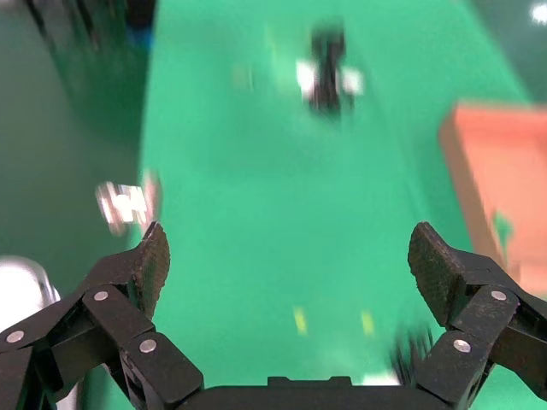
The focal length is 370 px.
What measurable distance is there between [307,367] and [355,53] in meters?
0.457

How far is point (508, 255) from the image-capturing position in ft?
1.394

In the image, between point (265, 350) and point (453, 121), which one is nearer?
point (265, 350)

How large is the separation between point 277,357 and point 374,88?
0.391 metres

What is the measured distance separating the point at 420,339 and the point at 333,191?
184mm

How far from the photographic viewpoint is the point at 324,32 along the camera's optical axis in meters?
0.601

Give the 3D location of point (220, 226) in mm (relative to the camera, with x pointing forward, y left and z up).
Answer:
(413, 60, -24)

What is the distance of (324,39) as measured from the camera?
590mm

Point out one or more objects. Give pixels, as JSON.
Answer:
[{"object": "power cord", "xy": [328, 60]}]

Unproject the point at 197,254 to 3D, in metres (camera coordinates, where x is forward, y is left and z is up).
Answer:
(0.395, 0.081, -0.052)

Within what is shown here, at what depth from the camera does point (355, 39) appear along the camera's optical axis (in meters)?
0.590

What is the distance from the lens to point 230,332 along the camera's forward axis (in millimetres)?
358

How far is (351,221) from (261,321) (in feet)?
0.504

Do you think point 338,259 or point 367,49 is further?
point 367,49

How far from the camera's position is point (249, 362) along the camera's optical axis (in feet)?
1.133

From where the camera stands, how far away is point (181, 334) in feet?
1.159

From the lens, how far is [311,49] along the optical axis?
1.884 feet
